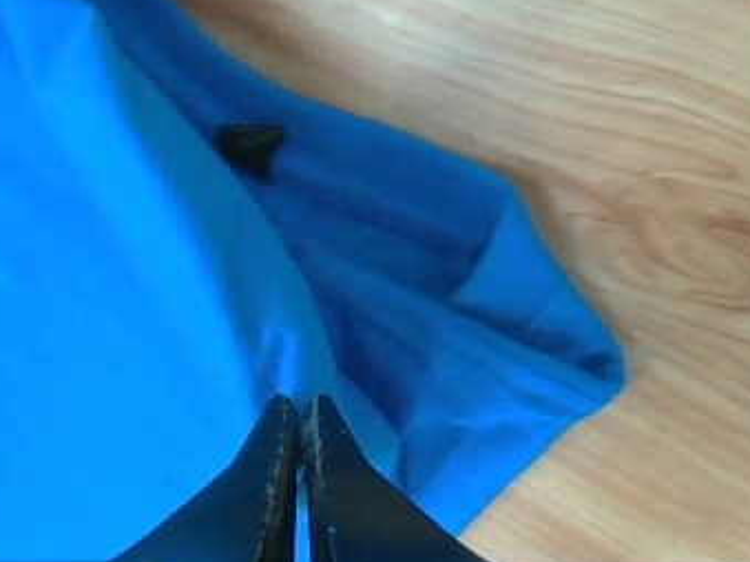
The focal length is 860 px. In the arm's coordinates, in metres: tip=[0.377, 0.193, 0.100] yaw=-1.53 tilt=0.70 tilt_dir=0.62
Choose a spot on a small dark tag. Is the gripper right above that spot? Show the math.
Small dark tag: at (246, 144)
Where the gripper would land: (422, 317)
Gap right in the picture ≈ -0.049 m
Gap up in the picture ≈ 0.039 m
Picture right, in the arm's axes = (cos(yaw), sin(yaw)) = (cos(-1.53), sin(-1.53)) = (0.041, -0.999)
Picture up, in the arm's axes = (-sin(yaw), cos(yaw)) = (0.999, 0.041)
Move = gap right * picture right + gap up * picture up = -0.049 * (0.041, -0.999) + 0.039 * (0.999, 0.041) = (0.037, 0.051) m
Goal = tip + move = (0.377, 0.193) + (0.037, 0.051) = (0.414, 0.244) m
Length of the move = sqrt(0.037^2 + 0.051^2) = 0.063 m
Lined up (within 0.02 m)? 0.063 >= 0.02, so no
